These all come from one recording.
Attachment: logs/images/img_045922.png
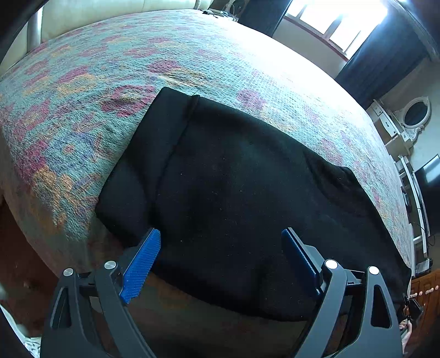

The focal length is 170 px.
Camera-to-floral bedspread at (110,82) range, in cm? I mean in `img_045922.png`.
21.2
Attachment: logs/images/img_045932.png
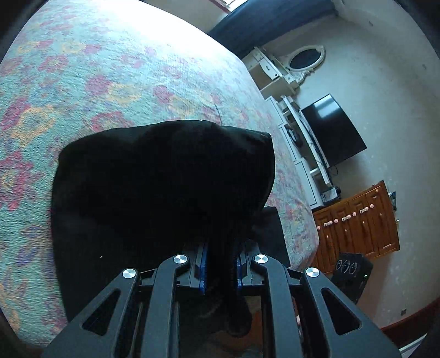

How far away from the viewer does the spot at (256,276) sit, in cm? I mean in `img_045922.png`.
13.3
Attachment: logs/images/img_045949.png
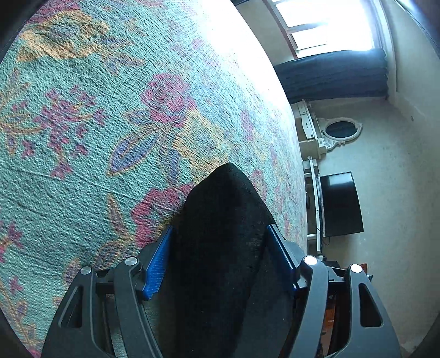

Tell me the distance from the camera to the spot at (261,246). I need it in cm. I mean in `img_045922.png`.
14.5
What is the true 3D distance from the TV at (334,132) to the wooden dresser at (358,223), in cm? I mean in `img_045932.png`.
104.3
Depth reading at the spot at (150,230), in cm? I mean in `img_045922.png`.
10.4
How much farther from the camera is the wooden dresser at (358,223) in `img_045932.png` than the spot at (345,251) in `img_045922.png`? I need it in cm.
92.0
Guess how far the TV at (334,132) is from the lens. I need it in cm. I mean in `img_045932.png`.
154.3
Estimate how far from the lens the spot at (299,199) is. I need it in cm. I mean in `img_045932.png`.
67.9
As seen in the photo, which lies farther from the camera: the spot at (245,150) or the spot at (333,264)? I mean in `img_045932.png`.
spot at (333,264)
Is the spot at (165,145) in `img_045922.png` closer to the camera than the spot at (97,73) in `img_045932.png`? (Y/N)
Y
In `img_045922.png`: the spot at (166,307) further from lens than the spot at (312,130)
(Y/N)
N
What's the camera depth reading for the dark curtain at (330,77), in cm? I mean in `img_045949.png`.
226.0
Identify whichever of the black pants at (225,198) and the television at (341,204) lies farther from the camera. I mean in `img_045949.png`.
television
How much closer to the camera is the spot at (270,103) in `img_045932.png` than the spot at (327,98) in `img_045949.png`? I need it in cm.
60.7
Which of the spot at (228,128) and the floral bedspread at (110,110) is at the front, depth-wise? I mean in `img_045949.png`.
floral bedspread at (110,110)
